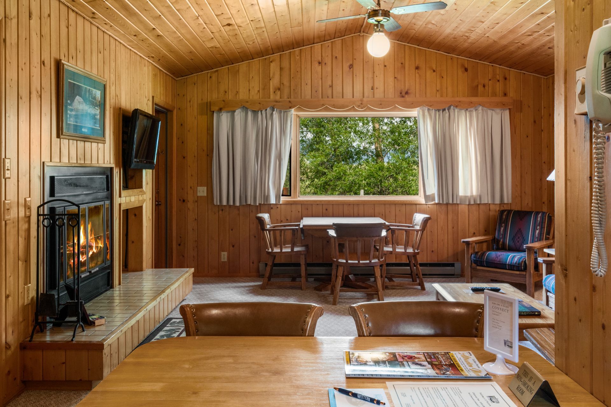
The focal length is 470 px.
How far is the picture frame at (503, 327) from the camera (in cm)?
127.3
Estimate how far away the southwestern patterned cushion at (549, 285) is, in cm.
387.5
